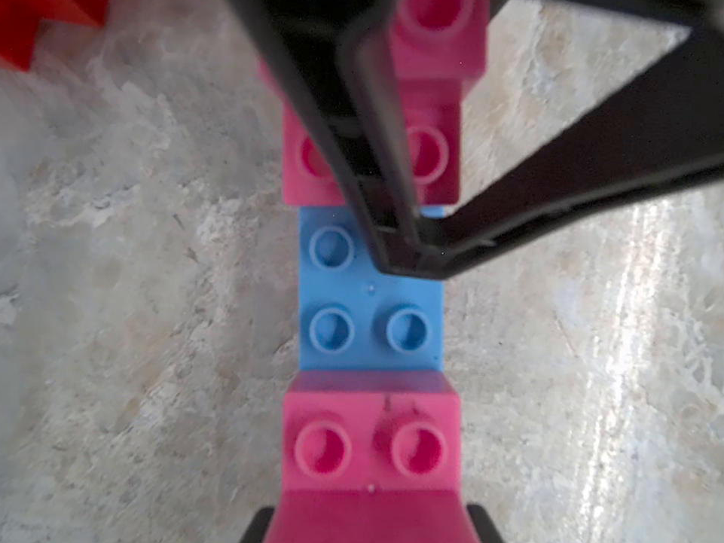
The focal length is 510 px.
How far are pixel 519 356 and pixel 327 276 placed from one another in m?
0.070

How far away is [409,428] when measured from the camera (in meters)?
0.088

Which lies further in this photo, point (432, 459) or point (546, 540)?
point (546, 540)

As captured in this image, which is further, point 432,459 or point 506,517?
point 506,517

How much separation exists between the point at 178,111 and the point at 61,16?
0.137 ft

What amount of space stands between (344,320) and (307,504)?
0.035m

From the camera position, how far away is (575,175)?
64 millimetres

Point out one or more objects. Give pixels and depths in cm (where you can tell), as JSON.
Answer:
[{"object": "pink-and-blue lego chain", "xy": [369, 429]}, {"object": "blue brick", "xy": [369, 311], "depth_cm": 10.8}]

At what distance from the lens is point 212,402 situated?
0.151 m

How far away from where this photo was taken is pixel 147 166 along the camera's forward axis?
0.149 metres

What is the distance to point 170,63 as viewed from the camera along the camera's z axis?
0.486 feet

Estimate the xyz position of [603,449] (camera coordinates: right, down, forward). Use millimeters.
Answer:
(70, 48, 149)

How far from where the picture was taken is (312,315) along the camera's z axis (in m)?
0.109

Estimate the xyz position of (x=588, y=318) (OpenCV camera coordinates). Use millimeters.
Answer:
(66, 13, 148)

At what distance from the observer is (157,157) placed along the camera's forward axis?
149 millimetres

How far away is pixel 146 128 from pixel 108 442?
87mm

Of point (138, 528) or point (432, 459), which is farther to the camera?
point (138, 528)

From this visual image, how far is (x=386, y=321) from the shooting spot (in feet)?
0.353
